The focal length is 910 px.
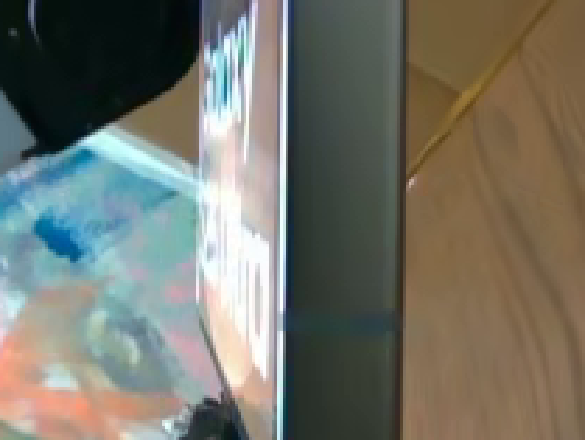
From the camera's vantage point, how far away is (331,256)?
0.06 m

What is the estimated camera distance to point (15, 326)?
3.402 ft

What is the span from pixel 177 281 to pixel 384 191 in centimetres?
94.5

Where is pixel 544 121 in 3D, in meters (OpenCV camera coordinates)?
(0.191, -0.076, 0.699)

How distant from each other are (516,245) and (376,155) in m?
0.61

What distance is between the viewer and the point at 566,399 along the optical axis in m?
0.53

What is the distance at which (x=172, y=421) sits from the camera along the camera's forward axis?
1110 millimetres

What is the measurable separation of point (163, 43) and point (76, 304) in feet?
2.71

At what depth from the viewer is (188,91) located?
0.85 metres

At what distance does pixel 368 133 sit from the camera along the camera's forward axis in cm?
6.4

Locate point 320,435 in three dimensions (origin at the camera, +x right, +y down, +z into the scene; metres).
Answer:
(0.002, 0.015, 0.065)

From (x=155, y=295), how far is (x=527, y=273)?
1.630 feet

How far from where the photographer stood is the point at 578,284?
22.27 inches

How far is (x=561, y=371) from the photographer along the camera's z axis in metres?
0.55

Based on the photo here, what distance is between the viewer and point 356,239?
2.52 inches

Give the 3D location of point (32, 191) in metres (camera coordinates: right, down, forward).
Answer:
(-0.273, -0.030, 0.940)
